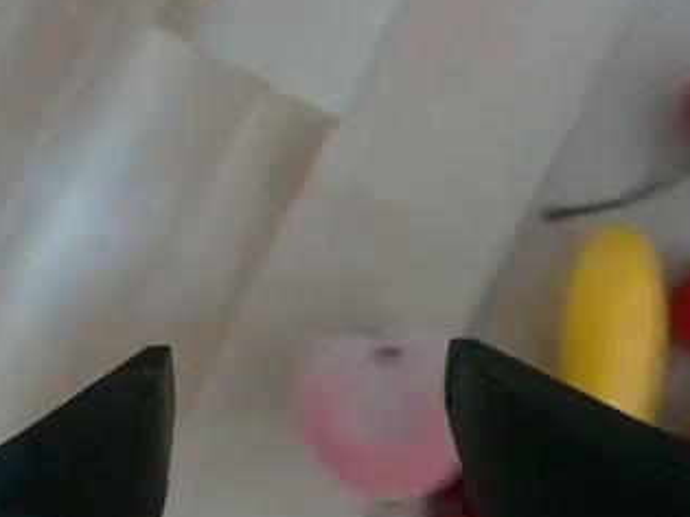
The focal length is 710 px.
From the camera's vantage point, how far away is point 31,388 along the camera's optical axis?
142 mm

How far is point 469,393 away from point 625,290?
5.5cm

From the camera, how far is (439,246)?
15.1 cm

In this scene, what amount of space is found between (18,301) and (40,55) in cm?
5.2

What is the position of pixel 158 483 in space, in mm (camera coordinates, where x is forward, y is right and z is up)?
(91, -25, -30)

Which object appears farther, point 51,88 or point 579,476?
point 51,88

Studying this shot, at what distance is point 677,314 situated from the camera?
14.7cm

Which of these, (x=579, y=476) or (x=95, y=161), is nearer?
(x=579, y=476)

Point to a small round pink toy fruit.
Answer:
(377, 415)

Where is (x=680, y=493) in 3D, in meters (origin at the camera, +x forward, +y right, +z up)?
(0.066, 0.028, -0.020)

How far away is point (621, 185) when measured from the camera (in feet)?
0.507

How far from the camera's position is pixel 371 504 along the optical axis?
5.92 inches

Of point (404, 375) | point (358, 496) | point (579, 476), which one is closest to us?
point (579, 476)

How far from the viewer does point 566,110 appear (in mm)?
153

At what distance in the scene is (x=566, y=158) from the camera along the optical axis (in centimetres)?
15.3

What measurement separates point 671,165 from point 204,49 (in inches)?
3.89

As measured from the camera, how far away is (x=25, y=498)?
5.8cm

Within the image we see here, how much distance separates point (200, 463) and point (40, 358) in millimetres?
40
